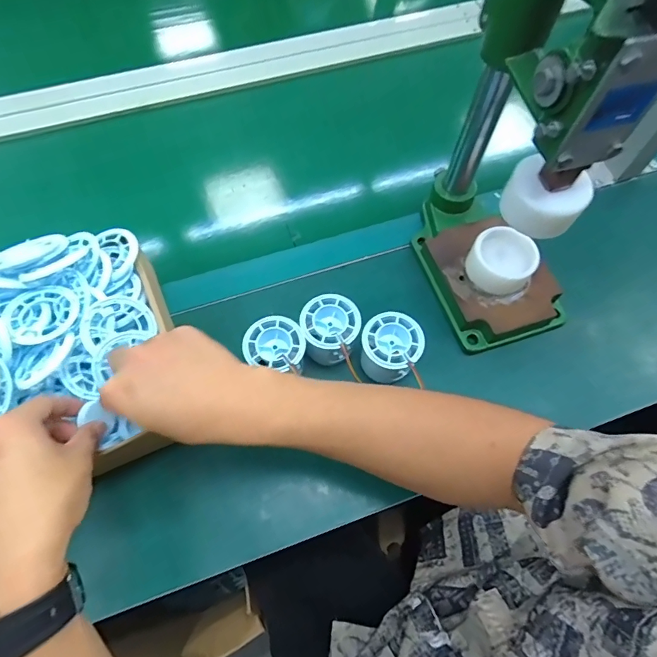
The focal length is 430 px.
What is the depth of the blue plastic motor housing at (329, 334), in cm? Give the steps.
Endpoints: (330, 293), (330, 366)
Actual size: about 7.0 cm
Size in pixels = 366 - 293 = 73 px
Depth = focal length * actual size / size in pixels = 430 * 7.0 / 73 = 41.2 cm
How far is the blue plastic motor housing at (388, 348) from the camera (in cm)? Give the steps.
Endpoints: (391, 311), (391, 384)
Actual size: about 6.9 cm
Size in pixels = 384 - 311 = 73 px
Depth = focal length * actual size / size in pixels = 430 * 6.9 / 73 = 40.6 cm
